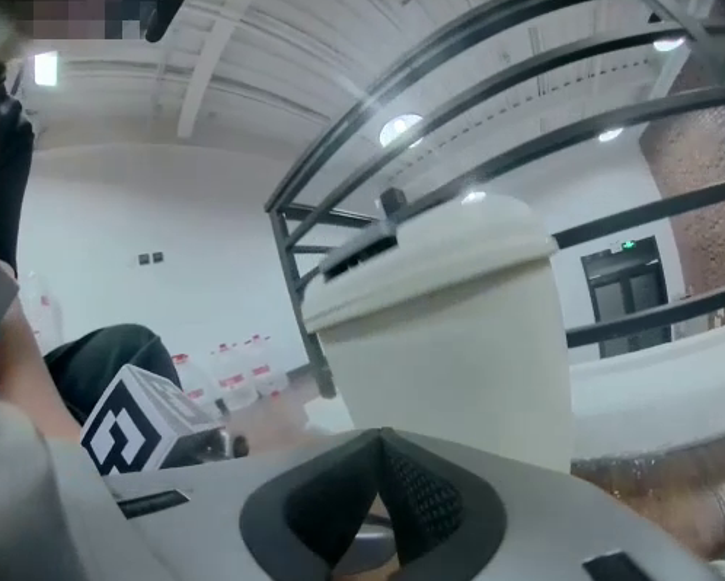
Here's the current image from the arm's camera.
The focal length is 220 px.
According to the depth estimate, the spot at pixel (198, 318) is 1.82 meters from the camera.
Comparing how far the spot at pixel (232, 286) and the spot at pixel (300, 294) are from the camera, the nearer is the spot at pixel (300, 294).
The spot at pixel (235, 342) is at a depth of 1.95 meters.
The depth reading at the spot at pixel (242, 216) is 2.45 meters.
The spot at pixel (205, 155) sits 2.30 meters from the camera.
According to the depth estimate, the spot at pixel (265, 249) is 2.53 meters from the camera.
